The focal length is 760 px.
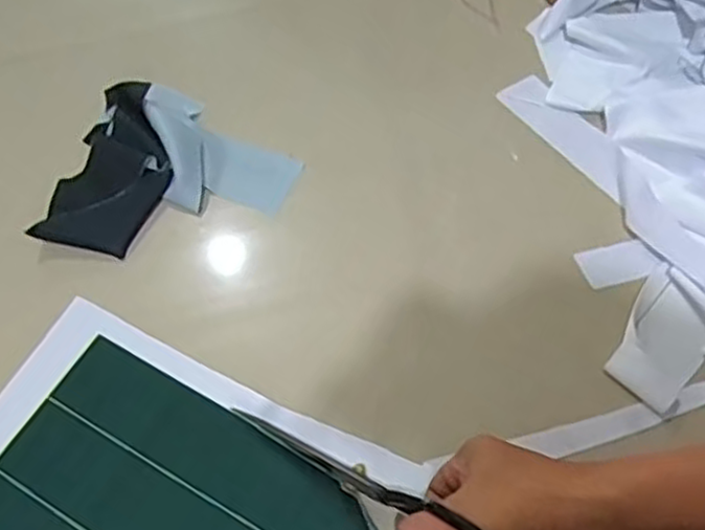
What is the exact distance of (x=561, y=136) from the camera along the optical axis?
2.197ft

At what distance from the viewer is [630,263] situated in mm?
599

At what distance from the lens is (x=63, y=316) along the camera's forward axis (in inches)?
23.92

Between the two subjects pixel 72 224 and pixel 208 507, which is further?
pixel 72 224

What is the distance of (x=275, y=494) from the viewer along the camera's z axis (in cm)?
52.4

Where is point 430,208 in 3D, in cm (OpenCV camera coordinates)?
(6.6, -4.8, 64.2)

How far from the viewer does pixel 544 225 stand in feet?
2.06

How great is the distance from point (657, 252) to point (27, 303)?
50.7 cm

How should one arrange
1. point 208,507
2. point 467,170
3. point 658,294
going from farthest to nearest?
point 467,170
point 658,294
point 208,507

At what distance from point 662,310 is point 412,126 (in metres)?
0.26

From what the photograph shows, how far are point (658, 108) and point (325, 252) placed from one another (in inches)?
12.20

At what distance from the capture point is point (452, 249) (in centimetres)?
62.6

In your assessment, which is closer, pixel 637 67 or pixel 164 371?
pixel 164 371

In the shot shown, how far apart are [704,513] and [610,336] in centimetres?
21.5

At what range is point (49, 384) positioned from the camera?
57.3 centimetres

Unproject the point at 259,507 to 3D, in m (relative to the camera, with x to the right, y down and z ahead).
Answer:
(-0.064, 0.167, 0.521)

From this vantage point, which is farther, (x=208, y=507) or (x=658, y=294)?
(x=658, y=294)

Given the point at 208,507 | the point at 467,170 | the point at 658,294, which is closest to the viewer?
the point at 208,507

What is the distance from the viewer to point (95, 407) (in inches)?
22.21

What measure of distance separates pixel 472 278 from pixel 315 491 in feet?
0.70

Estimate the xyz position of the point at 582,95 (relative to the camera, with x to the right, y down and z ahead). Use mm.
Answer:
(206, -152, 678)

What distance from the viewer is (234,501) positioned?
0.53m

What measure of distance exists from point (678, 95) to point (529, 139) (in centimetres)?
12.8
